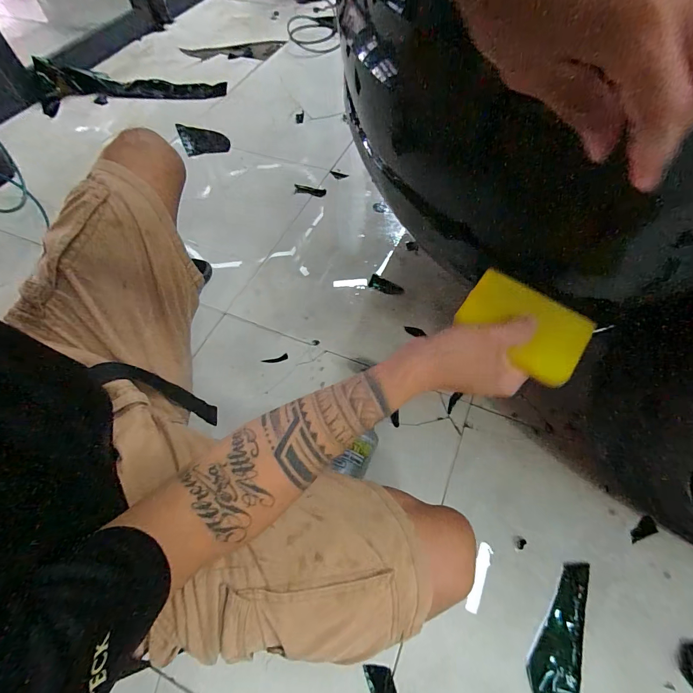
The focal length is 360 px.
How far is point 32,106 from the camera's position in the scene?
130.6 cm

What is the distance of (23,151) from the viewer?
1324 mm

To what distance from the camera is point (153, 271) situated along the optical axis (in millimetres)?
466

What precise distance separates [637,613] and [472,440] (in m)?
0.338

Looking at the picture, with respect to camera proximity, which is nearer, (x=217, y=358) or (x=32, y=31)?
(x=217, y=358)

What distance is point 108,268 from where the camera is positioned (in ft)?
1.380

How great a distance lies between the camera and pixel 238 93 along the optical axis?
1392mm

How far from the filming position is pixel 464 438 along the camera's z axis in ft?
2.282

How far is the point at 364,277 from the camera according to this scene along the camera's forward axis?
901mm

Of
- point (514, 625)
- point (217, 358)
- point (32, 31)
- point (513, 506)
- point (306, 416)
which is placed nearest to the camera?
point (306, 416)

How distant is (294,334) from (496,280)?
22.25 inches

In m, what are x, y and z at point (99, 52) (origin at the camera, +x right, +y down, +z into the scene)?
(-1.094, -1.299, 1.575)

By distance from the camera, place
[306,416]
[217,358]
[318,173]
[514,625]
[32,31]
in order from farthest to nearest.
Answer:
[32,31] → [318,173] → [217,358] → [514,625] → [306,416]

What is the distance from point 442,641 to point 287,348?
1.932 ft

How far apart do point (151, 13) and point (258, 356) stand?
2.045 metres

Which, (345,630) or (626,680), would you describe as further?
(626,680)

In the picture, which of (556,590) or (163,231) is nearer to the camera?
(163,231)

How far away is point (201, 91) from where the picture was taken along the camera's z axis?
4.517ft

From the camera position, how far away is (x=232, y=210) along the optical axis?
1.015m

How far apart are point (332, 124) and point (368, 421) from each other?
128.7cm

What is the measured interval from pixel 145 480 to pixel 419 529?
0.947ft

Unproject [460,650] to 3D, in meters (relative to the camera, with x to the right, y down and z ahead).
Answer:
(0.169, 0.452, 0.530)

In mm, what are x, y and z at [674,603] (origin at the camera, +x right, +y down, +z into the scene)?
(510, 400, 553)
